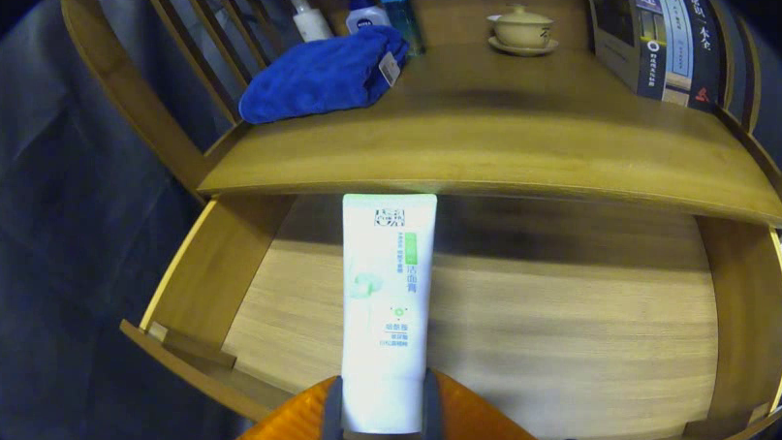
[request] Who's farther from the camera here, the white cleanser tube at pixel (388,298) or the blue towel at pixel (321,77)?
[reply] Farther: the blue towel
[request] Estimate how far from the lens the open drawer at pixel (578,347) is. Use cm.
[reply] Looks like 22.6 cm.
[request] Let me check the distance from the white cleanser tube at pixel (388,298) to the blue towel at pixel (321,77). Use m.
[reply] approx 0.277 m
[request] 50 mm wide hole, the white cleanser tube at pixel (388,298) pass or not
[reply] yes
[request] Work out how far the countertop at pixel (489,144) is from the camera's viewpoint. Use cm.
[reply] Around 21.2 cm.
